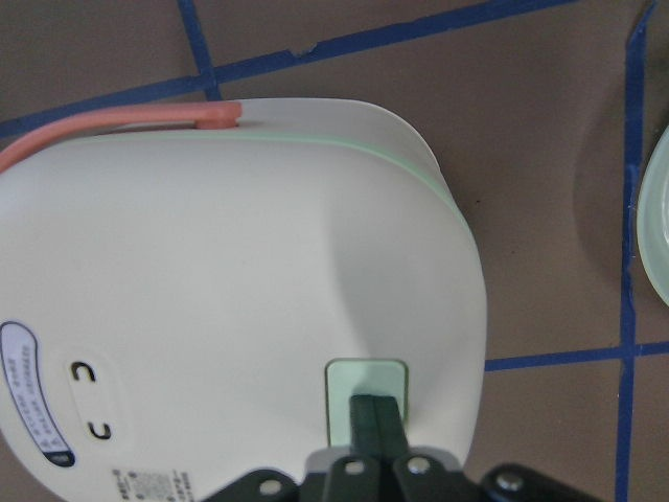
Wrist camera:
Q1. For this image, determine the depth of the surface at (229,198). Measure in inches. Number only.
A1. 5.3

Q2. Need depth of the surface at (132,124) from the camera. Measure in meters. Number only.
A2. 0.173

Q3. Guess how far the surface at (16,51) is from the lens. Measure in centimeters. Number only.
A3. 30.0

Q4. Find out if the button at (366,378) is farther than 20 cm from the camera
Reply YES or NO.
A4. NO

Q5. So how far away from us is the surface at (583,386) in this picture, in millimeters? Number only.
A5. 358

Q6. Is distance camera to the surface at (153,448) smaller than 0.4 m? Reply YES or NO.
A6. YES

